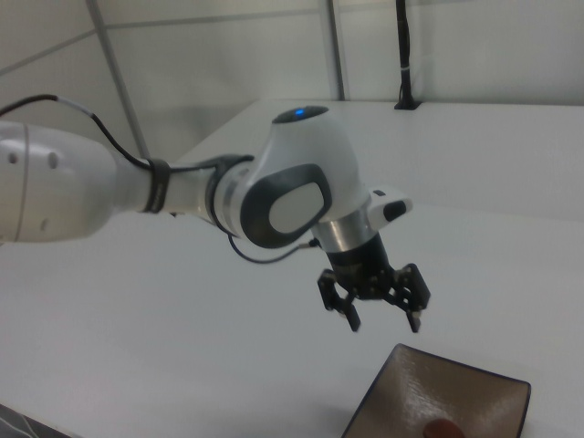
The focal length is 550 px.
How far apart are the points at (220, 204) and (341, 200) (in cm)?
14.3
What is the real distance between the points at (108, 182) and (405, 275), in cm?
38.6
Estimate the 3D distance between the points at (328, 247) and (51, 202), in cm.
33.7
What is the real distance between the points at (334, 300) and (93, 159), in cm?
42.4
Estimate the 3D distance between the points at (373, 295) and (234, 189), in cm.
26.2
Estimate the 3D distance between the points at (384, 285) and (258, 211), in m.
0.233
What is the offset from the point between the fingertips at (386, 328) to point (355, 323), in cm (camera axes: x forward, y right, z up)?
1.4, -4.3, 0.4
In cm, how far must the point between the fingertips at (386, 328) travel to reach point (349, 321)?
5.4
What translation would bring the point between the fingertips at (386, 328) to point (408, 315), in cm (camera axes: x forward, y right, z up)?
-4.7, 2.2, 2.6
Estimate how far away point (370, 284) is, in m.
0.740
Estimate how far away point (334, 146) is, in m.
0.630
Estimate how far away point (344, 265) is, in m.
0.708
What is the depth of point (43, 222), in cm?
47.8
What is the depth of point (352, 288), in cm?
75.0
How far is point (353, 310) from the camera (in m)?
0.809
